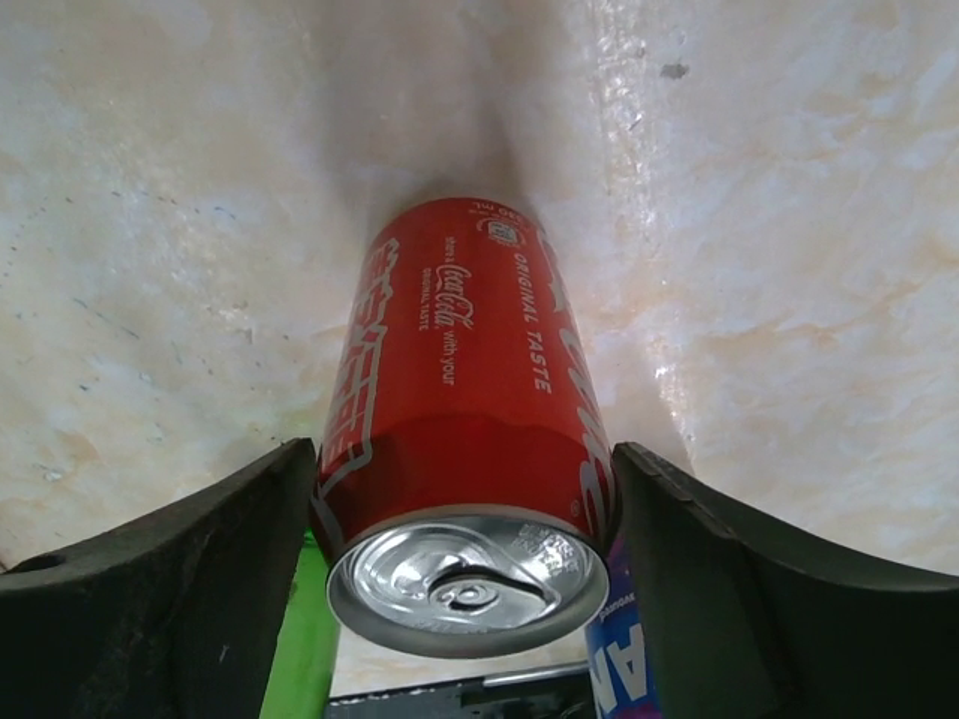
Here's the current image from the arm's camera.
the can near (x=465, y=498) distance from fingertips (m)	0.052
